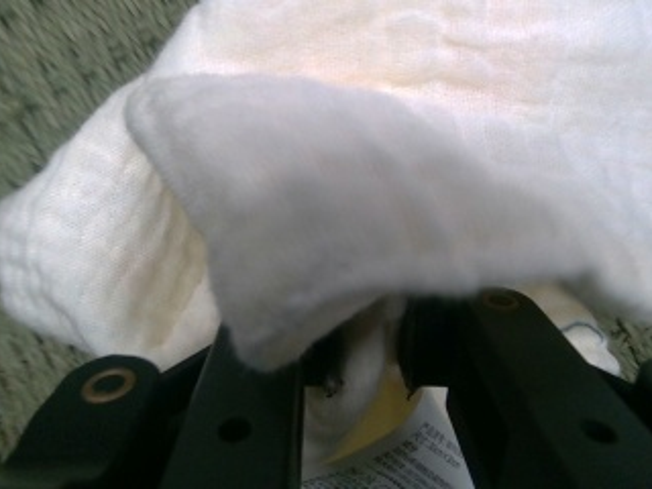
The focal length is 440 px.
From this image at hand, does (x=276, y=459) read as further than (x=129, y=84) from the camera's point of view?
No

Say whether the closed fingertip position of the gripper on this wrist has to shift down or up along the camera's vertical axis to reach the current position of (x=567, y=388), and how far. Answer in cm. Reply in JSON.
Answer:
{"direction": "down", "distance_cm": 1.7}

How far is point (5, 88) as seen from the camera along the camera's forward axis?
0.14 m

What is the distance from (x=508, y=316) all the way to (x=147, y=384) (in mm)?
58

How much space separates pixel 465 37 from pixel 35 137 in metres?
0.13

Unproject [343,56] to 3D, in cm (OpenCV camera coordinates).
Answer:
(0.4, -4.6, 10.8)

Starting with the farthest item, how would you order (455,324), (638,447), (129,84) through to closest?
(129,84), (455,324), (638,447)

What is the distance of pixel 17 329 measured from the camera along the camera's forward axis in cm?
13.9

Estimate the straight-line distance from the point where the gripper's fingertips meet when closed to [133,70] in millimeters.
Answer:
91

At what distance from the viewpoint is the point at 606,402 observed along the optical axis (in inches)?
2.21

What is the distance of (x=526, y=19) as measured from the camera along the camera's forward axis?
0.348ft

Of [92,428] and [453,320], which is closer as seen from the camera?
[92,428]

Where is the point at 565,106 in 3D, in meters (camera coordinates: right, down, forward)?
(0.060, -0.034, 0.109)

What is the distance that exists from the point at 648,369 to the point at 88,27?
16.2cm

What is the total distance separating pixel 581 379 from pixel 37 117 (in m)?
0.16

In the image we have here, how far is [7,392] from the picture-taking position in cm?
13.9

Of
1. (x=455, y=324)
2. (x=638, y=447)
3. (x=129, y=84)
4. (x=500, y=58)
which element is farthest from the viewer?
(x=129, y=84)

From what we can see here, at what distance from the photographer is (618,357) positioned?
123 mm

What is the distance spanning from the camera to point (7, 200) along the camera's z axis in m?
0.13

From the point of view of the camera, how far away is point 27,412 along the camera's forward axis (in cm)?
14.0

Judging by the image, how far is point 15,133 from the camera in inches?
5.38

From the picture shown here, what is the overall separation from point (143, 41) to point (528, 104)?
0.367 ft

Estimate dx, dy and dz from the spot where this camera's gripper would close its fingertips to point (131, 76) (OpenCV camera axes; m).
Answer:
(-0.070, -0.053, 0.023)

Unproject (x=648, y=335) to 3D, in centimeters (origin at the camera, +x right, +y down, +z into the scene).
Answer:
(9.3, 2.6, 12.5)

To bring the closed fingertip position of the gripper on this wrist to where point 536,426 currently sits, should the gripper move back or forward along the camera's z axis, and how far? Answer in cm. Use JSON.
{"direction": "back", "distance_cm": 5.8}

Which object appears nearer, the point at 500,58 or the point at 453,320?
the point at 453,320

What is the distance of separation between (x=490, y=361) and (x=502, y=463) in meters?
0.01
